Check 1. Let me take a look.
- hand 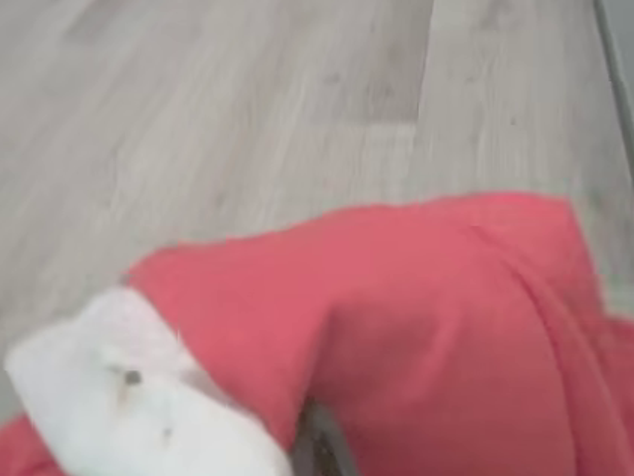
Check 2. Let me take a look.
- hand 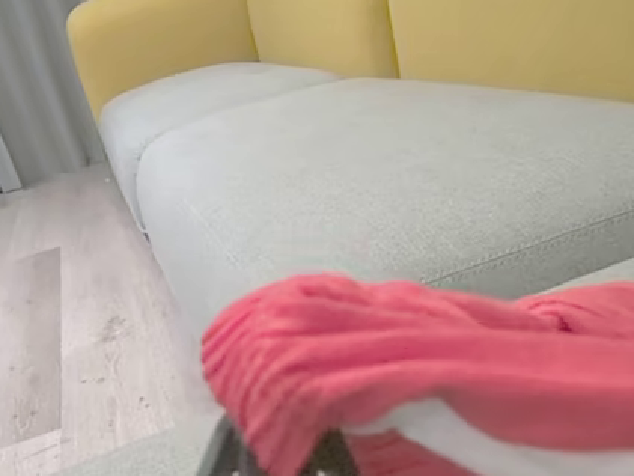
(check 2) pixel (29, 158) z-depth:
354.0 centimeters
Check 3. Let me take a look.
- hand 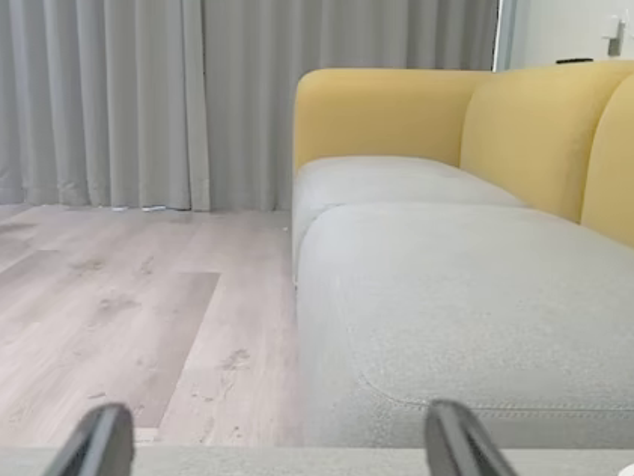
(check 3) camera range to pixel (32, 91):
373.8 centimeters
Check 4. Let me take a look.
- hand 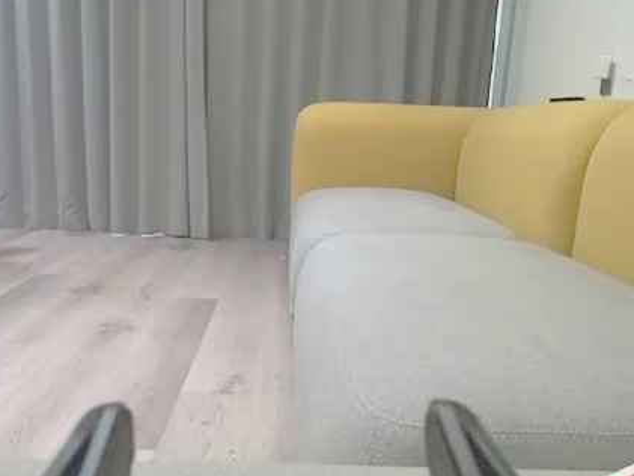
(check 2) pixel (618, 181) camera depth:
68.0 centimeters
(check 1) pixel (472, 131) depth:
114.4 centimeters
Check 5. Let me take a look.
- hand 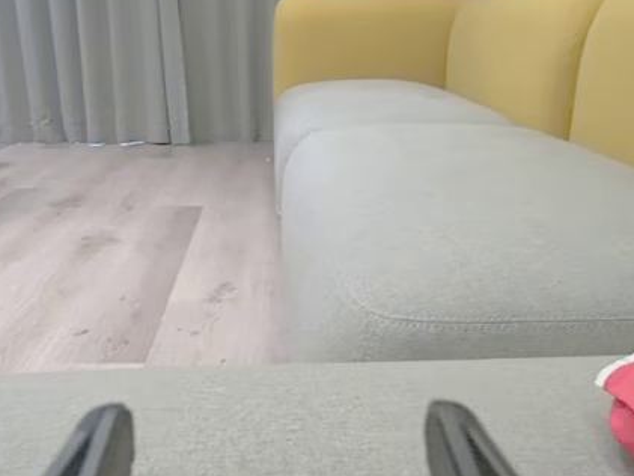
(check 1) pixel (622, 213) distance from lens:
96.6 centimeters
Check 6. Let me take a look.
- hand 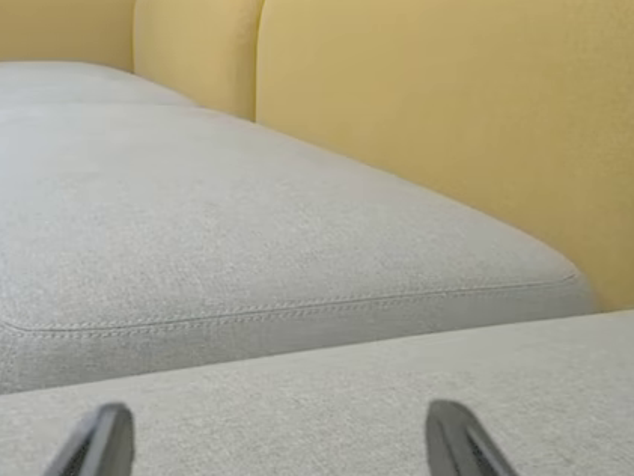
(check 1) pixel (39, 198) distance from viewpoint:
111.3 centimeters
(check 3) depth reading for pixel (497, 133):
240.8 centimeters
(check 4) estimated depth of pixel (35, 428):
137.6 centimeters
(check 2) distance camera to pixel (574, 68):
111.4 centimeters
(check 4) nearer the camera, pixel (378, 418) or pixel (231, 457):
pixel (378, 418)
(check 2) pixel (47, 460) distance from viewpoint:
109.9 centimeters
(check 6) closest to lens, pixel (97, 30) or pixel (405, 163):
pixel (405, 163)
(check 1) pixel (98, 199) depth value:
109.3 centimeters
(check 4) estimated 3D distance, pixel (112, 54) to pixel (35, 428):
272.3 centimeters
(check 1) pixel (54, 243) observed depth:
102.0 centimeters
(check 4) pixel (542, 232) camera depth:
188.7 centimeters
